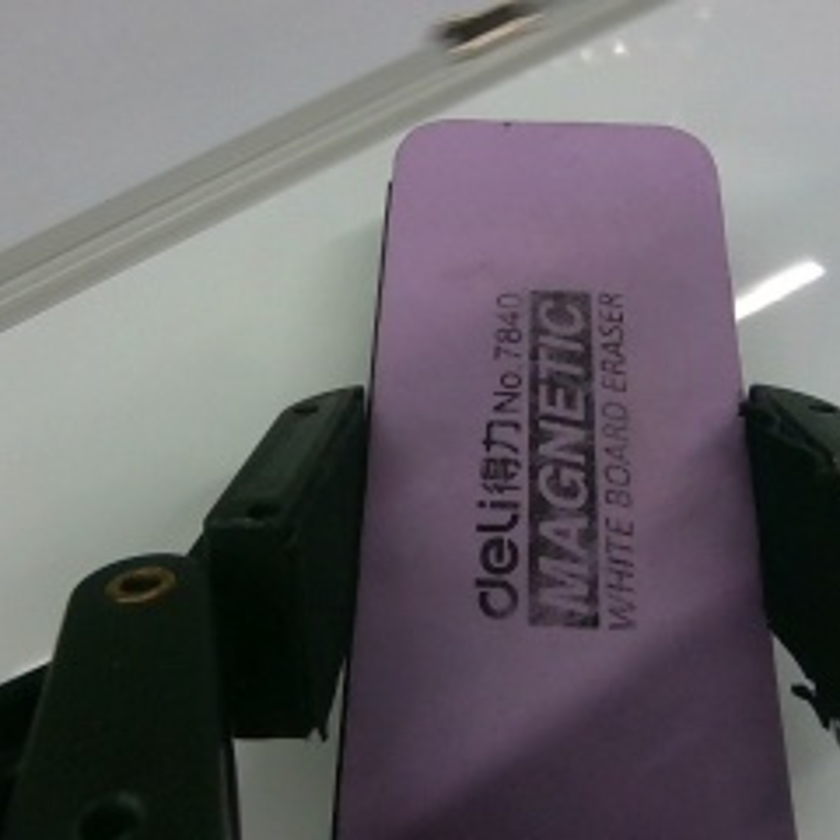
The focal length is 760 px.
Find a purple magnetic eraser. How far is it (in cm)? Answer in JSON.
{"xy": [561, 708], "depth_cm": 7.9}
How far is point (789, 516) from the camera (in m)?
0.080
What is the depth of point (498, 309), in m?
0.096
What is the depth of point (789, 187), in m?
0.149
